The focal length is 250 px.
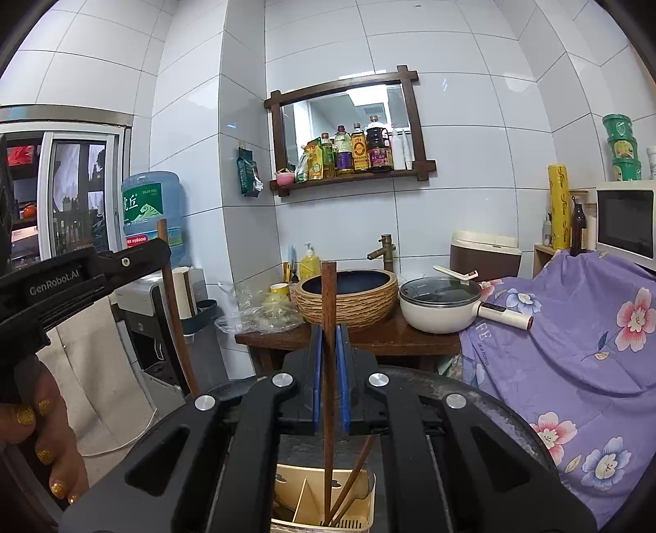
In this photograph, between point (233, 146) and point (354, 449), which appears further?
point (233, 146)

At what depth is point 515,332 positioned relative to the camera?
0.55 m

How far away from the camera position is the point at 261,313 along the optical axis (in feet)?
2.99

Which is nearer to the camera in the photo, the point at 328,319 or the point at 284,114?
the point at 328,319

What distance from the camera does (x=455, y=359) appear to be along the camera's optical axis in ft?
2.14

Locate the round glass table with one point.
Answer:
[492,410]

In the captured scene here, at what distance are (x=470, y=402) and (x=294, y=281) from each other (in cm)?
109.7

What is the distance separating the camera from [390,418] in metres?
0.06

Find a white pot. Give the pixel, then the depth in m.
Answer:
[441,303], 0.671 m

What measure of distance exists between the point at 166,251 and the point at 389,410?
0.16 metres

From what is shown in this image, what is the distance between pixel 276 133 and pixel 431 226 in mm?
871

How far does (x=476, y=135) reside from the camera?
891 millimetres

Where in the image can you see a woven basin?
[347, 299]

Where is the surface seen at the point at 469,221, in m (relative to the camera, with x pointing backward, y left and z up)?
(-0.989, -0.633, 0.192)

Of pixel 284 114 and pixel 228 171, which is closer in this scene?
pixel 228 171

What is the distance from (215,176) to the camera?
0.85 metres

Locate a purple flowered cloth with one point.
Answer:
(574, 328)

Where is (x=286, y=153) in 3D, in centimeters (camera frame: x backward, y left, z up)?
(-117.3, 20.9, 55.7)

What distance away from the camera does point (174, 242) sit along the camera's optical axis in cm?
84.5

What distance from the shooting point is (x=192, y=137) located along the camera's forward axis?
2.800 ft

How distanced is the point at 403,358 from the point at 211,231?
32.61 inches

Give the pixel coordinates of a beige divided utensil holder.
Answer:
[303, 497]
